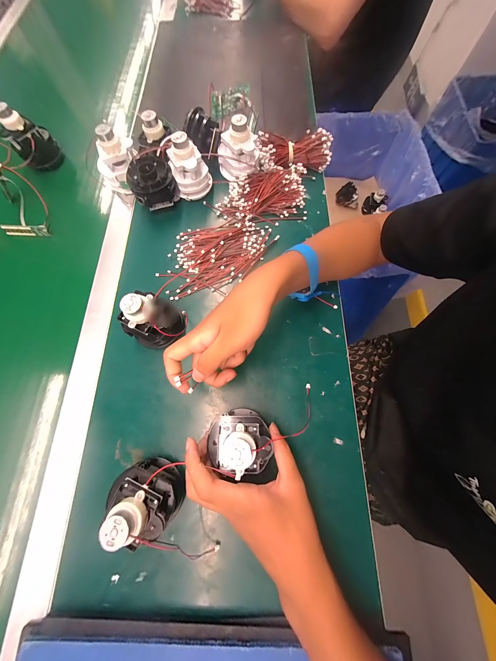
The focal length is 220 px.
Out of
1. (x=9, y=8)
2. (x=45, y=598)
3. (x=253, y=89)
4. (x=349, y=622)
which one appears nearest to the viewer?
(x=349, y=622)

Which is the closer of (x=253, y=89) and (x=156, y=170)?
(x=156, y=170)

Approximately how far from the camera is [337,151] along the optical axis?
0.829m

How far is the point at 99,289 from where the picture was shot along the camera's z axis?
0.338 m

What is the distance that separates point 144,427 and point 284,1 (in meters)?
1.113

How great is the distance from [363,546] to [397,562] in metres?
1.033

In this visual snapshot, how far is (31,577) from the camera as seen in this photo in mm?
229

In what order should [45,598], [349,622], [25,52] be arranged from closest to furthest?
[349,622] → [45,598] → [25,52]

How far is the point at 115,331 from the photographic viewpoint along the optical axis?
1.035 ft

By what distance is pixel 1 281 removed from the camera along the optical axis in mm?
790

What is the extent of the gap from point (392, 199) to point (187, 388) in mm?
947

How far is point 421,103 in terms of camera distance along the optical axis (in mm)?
1566

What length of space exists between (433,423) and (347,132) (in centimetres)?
96.1

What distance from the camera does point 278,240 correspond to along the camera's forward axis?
0.362 metres

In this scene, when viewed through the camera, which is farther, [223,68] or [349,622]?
[223,68]

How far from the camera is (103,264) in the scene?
34.9cm

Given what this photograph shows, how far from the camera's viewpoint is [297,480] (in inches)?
8.70

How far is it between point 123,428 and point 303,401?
9.24 inches

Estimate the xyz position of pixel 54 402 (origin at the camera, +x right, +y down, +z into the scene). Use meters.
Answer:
(-0.262, 0.098, 0.295)

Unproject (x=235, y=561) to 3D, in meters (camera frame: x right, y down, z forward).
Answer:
(-0.015, 0.261, 0.247)

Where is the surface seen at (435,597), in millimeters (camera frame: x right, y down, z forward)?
(667, 952, 775)

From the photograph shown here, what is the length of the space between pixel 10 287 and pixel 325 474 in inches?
46.46

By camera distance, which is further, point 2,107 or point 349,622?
point 2,107
